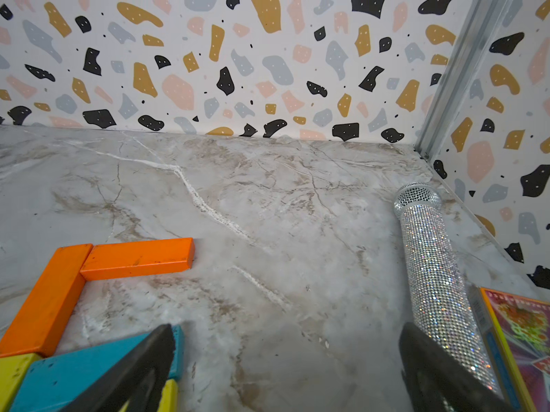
Is the gripper more to the left than the orange block at (34, 332) is?
No.
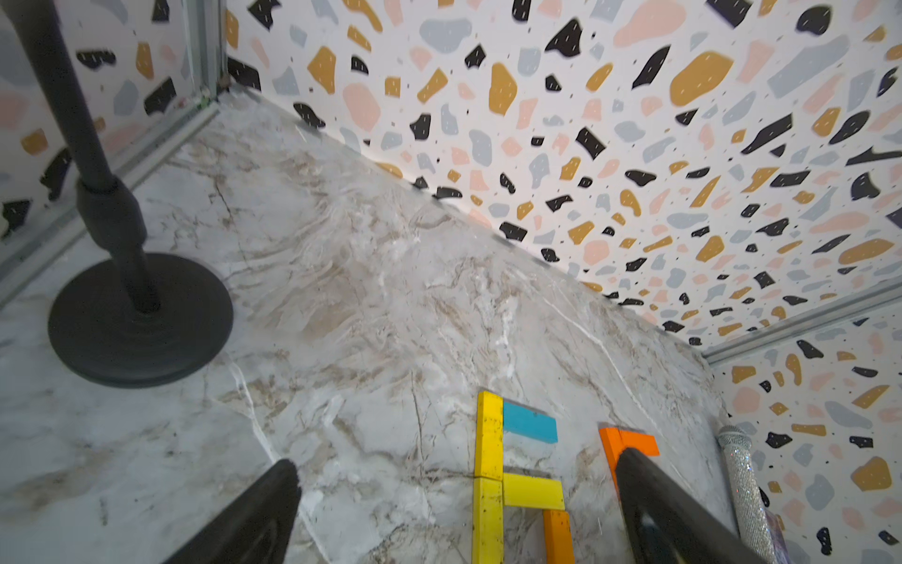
Is the gripper more to the left than the black stand at (139, 324) is?
No.
